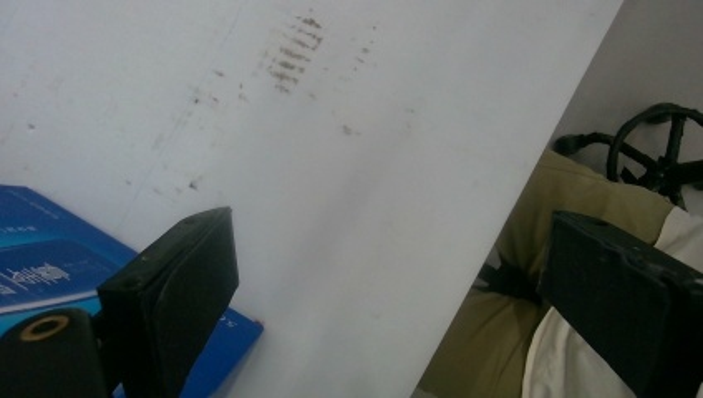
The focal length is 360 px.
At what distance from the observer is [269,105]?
0.321m

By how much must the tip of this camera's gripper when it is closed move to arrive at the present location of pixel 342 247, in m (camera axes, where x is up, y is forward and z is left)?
(-0.035, 0.203, 0.018)

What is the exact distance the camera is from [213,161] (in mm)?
318

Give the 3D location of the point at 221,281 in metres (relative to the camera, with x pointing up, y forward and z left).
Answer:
(-0.020, 0.089, 0.033)

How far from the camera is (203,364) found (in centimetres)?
22.4

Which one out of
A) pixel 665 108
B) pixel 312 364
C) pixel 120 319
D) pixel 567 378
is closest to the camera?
pixel 120 319

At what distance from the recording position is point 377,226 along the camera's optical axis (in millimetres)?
317

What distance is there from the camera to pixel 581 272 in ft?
0.263

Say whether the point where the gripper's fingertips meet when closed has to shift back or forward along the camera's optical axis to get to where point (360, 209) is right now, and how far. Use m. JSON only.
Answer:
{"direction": "forward", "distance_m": 0.204}

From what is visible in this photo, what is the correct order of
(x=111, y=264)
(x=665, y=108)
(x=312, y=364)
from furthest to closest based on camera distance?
(x=665, y=108) > (x=312, y=364) > (x=111, y=264)

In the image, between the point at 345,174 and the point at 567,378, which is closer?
the point at 345,174

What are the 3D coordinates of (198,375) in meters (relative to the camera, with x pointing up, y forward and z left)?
(-0.104, 0.212, 0.091)

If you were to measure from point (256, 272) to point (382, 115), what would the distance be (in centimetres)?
17.8

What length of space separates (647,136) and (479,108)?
93.2 cm

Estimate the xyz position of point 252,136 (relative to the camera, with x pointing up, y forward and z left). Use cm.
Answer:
(5.6, 32.0, 8.8)

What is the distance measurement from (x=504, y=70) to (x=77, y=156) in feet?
1.287

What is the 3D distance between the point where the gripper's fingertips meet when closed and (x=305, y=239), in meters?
0.210

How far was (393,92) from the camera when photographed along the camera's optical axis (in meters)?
0.323

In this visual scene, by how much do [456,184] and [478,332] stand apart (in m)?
0.234

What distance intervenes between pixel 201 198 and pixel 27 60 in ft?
0.663

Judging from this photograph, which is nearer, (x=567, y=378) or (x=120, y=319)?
(x=120, y=319)

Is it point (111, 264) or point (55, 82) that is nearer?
point (111, 264)

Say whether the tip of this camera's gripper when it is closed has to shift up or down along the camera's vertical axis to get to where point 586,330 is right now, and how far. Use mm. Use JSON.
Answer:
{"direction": "down", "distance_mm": 22}

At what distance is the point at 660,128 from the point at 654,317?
1.206 metres

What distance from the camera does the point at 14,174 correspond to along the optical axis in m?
0.317

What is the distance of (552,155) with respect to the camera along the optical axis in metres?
0.452

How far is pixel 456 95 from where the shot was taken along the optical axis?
0.324 meters
